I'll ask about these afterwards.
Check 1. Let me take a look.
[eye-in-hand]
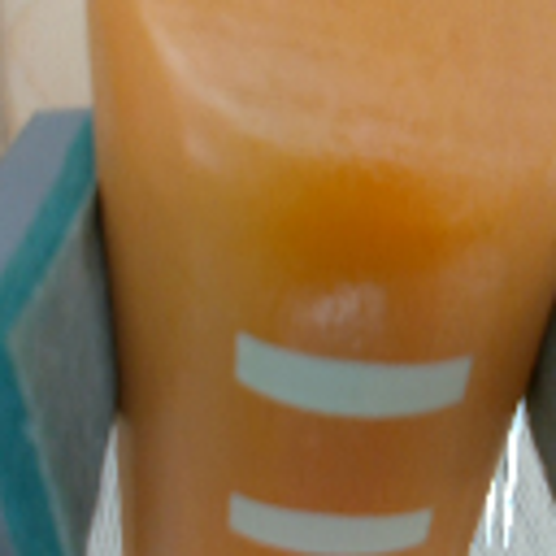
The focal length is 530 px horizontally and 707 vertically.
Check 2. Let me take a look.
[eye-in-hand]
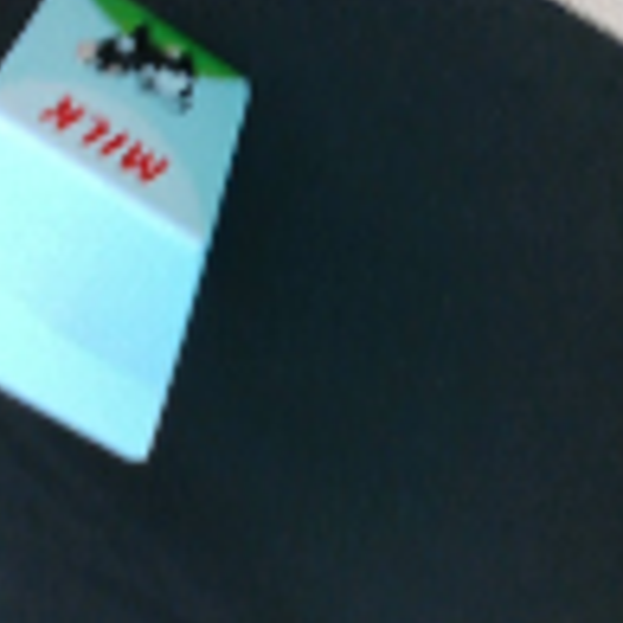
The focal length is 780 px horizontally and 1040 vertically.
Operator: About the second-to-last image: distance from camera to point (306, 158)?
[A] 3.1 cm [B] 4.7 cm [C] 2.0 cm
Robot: [B] 4.7 cm
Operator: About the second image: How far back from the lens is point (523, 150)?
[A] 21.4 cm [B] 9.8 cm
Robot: [A] 21.4 cm
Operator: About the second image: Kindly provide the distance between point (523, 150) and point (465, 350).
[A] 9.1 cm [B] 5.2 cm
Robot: [B] 5.2 cm
